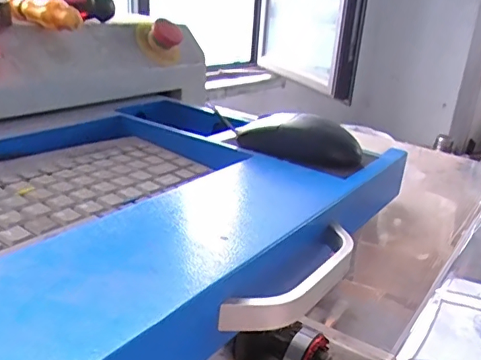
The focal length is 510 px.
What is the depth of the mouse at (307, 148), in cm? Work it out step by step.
Edge pixels: (237, 128), (362, 164)
Physical size: about 12.1 cm
Size in pixels = sqrt((362 - 237)^2 + (164 - 128)^2) = 130 px
Distance from the camera = focal length * physical size / size in pixels = 510 * 12.1 / 130 = 47.5 cm
